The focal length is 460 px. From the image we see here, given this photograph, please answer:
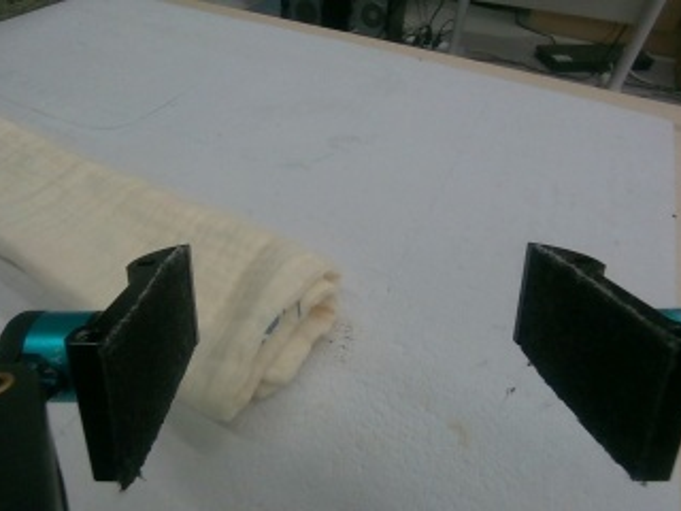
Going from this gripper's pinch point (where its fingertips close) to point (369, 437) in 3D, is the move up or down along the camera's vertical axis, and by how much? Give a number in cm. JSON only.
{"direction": "down", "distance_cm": 6.0}

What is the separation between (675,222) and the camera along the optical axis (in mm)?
270

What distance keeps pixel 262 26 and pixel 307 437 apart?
0.409 meters

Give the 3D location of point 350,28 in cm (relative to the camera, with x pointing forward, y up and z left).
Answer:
(168.1, 82.5, -3.2)

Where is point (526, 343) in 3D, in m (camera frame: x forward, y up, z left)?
(0.113, -0.021, -0.044)

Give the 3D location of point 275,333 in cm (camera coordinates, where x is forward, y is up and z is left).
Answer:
(16.9, -2.9, 2.4)

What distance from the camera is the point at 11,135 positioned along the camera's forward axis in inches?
10.13

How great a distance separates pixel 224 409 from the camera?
15.3cm

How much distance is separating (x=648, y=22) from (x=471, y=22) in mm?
1029

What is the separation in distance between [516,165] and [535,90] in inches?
4.48

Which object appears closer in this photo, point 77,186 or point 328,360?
point 328,360

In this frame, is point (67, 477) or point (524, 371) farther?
point (524, 371)

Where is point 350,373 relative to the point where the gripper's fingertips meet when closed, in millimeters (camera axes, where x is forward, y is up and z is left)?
(74, -41, -3)

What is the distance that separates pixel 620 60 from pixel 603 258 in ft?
5.779

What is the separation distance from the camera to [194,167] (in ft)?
0.912

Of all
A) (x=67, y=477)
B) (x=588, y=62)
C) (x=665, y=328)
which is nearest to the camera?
(x=665, y=328)

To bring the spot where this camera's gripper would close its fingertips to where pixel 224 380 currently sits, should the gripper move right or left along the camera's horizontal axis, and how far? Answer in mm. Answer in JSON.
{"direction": "left", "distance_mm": 41}

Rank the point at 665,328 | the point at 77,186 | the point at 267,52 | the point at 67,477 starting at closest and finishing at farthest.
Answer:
the point at 665,328 < the point at 67,477 < the point at 77,186 < the point at 267,52

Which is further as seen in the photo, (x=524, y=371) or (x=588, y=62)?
(x=588, y=62)

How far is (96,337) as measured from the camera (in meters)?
0.066

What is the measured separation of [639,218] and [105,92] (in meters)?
0.367

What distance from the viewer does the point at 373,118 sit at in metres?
0.332

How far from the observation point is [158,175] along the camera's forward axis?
0.882 ft

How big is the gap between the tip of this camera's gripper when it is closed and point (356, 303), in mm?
101

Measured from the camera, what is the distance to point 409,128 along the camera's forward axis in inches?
12.74

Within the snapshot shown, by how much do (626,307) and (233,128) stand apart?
0.915 ft

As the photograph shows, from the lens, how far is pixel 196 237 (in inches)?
8.06
